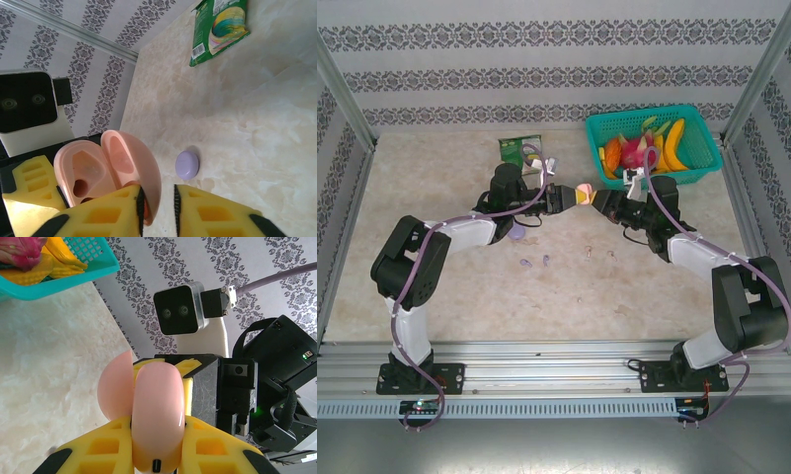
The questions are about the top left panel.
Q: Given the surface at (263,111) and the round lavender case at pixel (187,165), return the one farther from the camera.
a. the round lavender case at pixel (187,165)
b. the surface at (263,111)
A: a.
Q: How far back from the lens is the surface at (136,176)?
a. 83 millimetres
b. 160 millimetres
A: a.
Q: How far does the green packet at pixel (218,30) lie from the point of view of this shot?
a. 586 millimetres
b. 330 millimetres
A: b.
